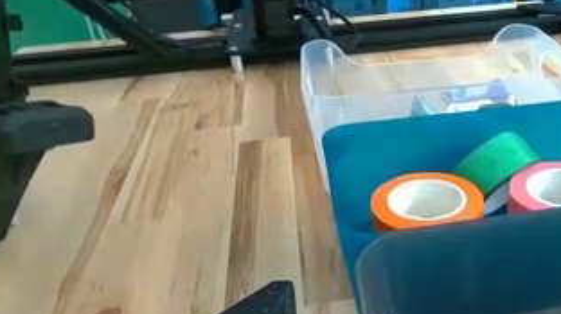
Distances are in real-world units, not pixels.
[INFO] d(pixel 124,26, pixel 76,45): 0.14m
[INFO] pixel 124,26 farther than pixel 515,135 by: 0.39m
[INFO] closest to lens, pixel 412,257 or pixel 76,45: Pixel 412,257
[INFO] pixel 29,271-pixel 430,268 closer to camera: Pixel 430,268
[INFO] distance from camera to pixel 376,56: 0.71m
[INFO] distance between pixel 29,271 and pixel 412,257: 0.26m
